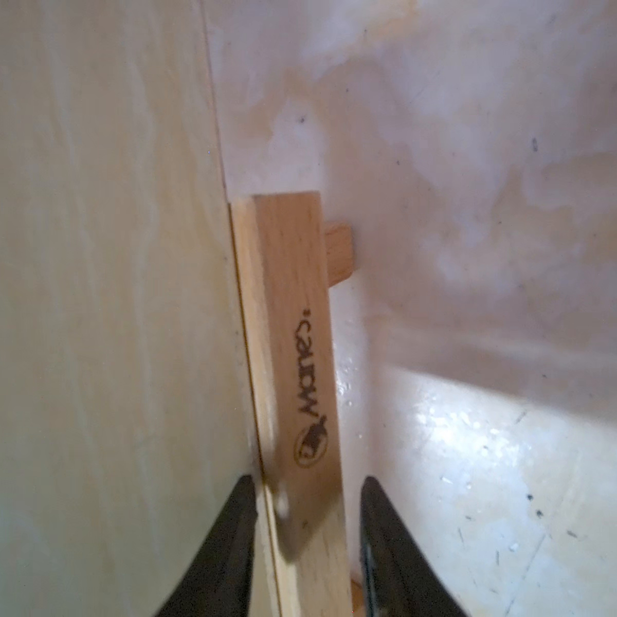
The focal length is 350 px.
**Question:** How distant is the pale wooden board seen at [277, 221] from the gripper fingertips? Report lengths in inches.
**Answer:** 3

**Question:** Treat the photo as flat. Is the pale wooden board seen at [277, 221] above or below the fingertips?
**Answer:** above

